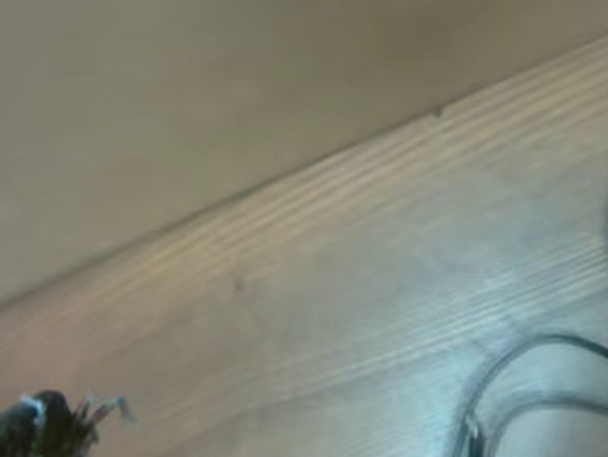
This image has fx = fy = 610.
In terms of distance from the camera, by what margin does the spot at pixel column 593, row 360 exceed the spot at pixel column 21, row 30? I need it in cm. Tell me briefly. 6.3 cm behind.
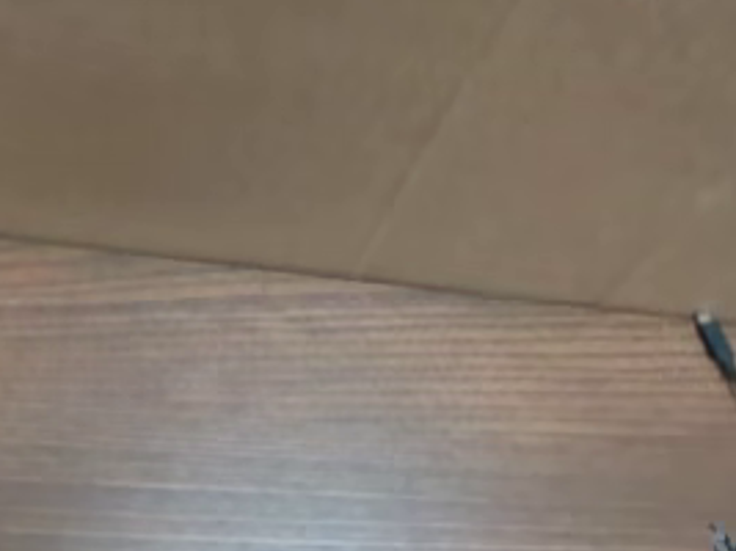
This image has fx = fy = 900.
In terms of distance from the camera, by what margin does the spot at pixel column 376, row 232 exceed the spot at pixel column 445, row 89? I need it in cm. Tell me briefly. 9.2 cm behind.
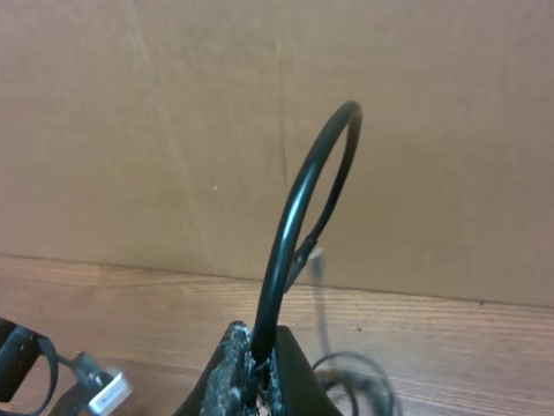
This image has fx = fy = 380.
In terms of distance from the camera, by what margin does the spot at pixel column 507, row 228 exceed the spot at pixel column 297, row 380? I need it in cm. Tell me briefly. 41.2 cm behind.
